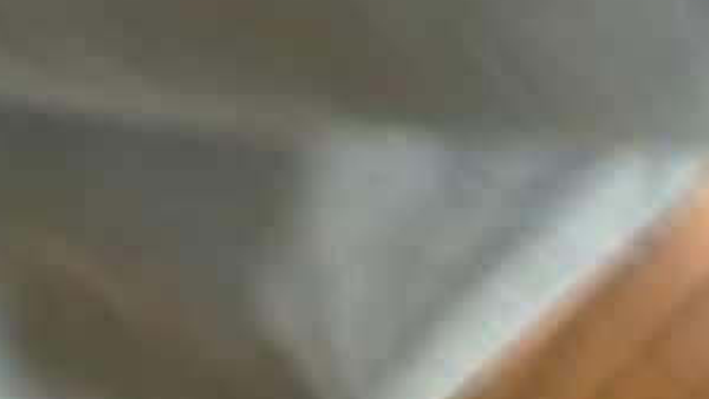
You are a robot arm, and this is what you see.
Input: The surface at (282, 15) is how far from the camera?
A) 0.07 metres
B) 0.05 metres
C) 0.02 metres
D) 0.03 metres
Output: A
Input: Range to the surface at (109, 393)?
A) 0.04 metres
B) 0.09 metres
C) 0.14 metres
D) 0.06 metres
Output: B
Input: Distance, the surface at (74, 88) to the surface at (450, 62)? Report lengths in meters. Round it.
Output: 0.04 metres
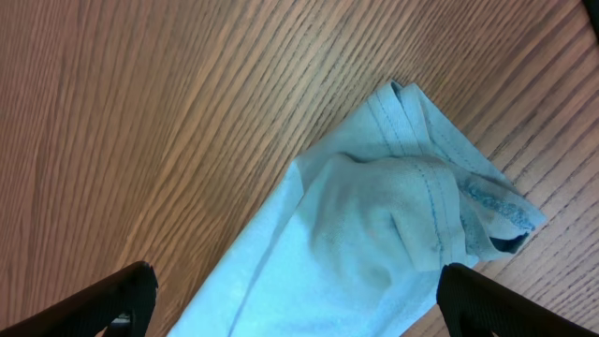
Input: The surface at (427, 121) is how far from the camera?
A) 1.27 metres
B) 0.35 metres
C) 0.67 metres
D) 0.18 metres
Output: D
Input: Range to the surface at (139, 299)?
A) 0.09 metres
B) 0.05 metres
C) 0.03 metres
Output: A
Input: Distance, the surface at (228, 154) to the surface at (139, 299)?
A) 0.03 metres
B) 0.15 metres
C) 0.07 metres
Output: B
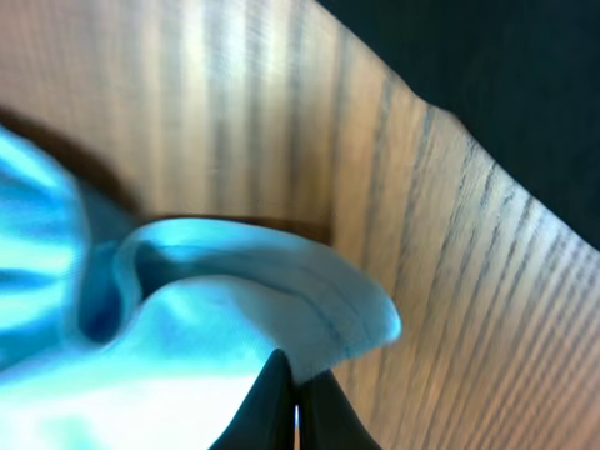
Input: The surface at (463, 234) is how far from the camera?
A) 0.07 metres
B) 0.10 metres
C) 0.05 metres
Output: B
Input: Range to the surface at (166, 119)?
A) 0.10 metres
B) 0.17 metres
Output: A
Input: Distance, the surface at (463, 234) to the surface at (241, 193)?
A) 0.10 metres
B) 0.06 metres
C) 0.03 metres
Output: B
